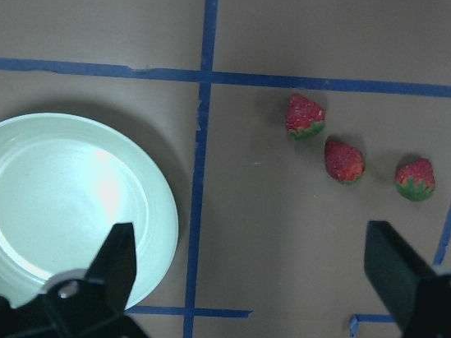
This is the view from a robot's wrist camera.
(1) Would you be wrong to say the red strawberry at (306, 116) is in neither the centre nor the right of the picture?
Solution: yes
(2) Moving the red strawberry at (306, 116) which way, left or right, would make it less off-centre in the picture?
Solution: left
